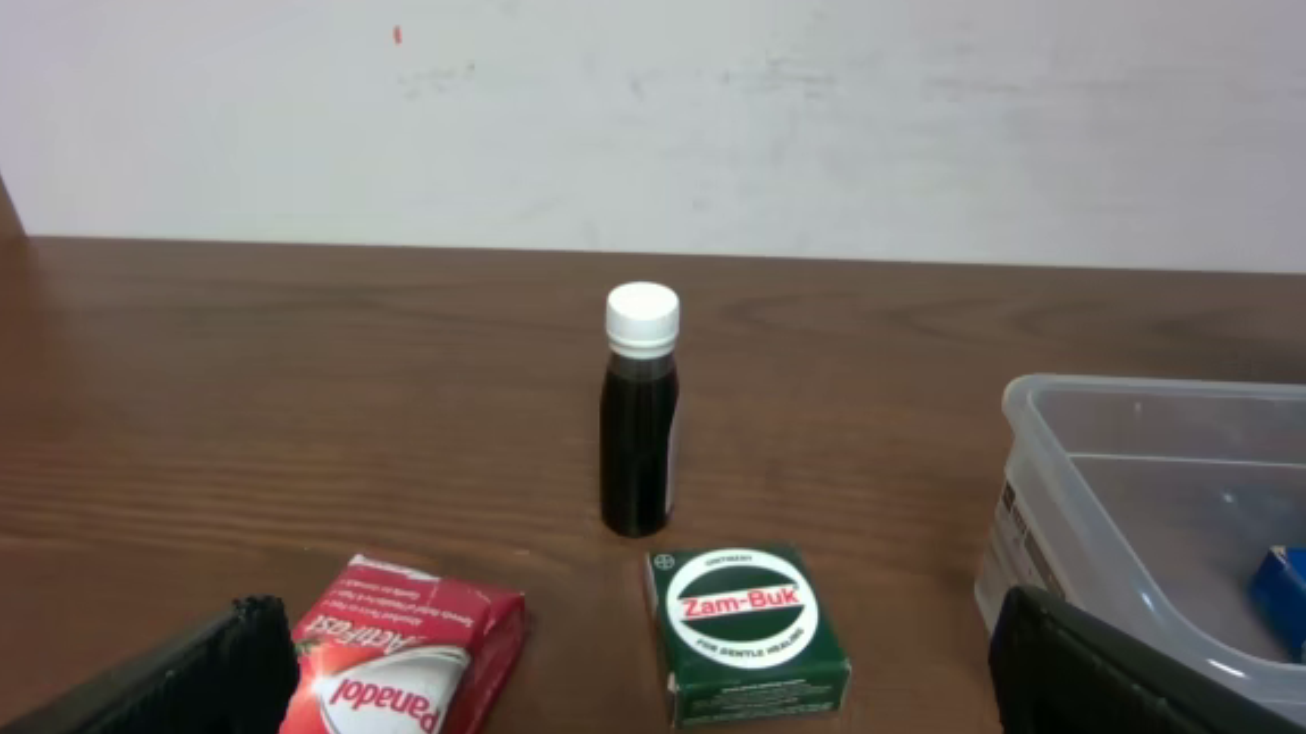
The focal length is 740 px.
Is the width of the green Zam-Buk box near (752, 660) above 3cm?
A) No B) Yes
B)
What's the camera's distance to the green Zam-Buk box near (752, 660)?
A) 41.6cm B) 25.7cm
B)
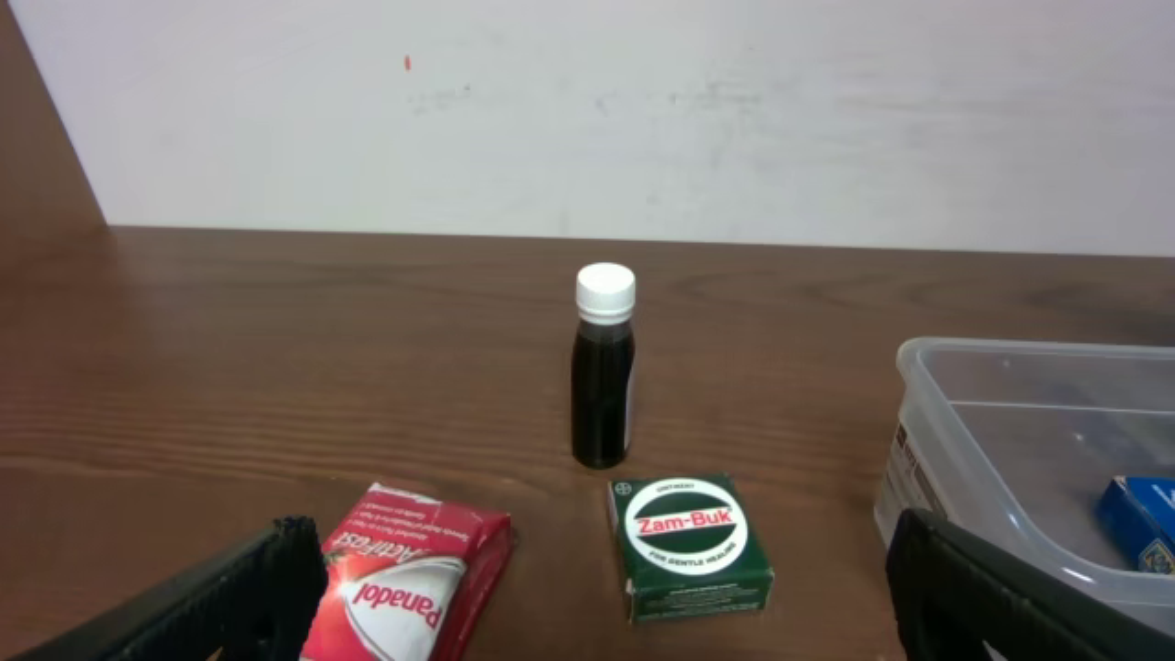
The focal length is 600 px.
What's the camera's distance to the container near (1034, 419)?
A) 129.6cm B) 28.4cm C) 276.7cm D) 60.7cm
B)
